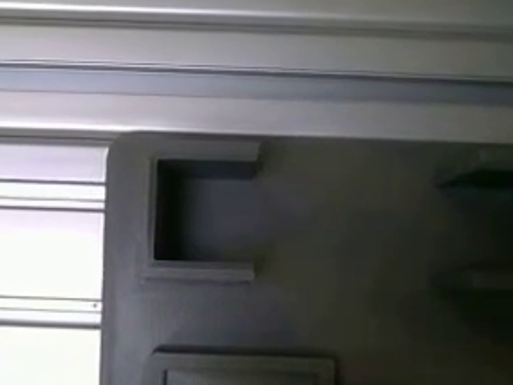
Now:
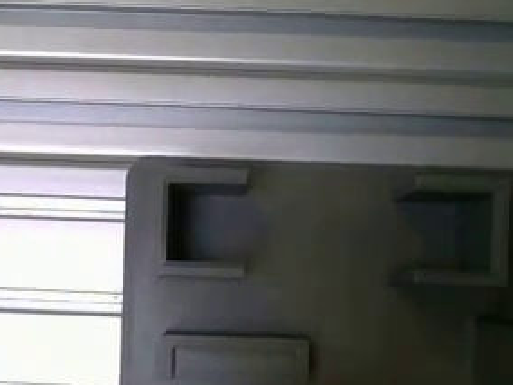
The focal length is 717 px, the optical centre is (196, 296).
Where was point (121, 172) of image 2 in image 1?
[101, 151]
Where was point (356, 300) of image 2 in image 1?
[393, 310]
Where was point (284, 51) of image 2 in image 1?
[303, 1]
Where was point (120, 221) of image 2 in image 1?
[99, 211]
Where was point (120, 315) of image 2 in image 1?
[99, 327]
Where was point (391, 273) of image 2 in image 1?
[435, 276]
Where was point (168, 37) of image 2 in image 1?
out of view
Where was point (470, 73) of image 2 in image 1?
out of view
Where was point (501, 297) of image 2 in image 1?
out of view
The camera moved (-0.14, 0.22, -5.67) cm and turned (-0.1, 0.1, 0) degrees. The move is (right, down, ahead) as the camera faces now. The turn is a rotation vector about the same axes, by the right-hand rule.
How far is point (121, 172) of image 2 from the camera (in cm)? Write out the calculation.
Match in image 1: (101, 151)
Lens distortion: small
Corrected for the turn = (101, 151) rotated by (0.1, -0.1, 0) degrees = (100, 150)
Disparity in y = 150 − 172 = -22 px
Pixels from centre = 150 − 296 = -146 px
Depth = (focal length × move down − pixels from centre × move ahead) / disparity = (717 × 0.22 − (-146) × (-5.67)) / (-22) = (157.74 − 827.82) / (-22) = -670.08 / (-22) = 30.5 cm
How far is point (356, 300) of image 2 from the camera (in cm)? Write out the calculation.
Match in image 1: (393, 310)
Lens distortion: small
Corrected for the turn = (393, 310) rotated by (0.1, -0.1, 0) degrees = (392, 309)
Disparity in x = 392 − 356 = 36 px
Pixels from centre = 392 − 196 = 196 px
Depth = (focal length × move right − pixels from centre × move ahead) / disparity = (717 × (-0.14) − 196 × (-5.67)) / 36 = (-100.38 − (-1111.32)) / 36 = 1010.94 / 36 = 28.1 cm
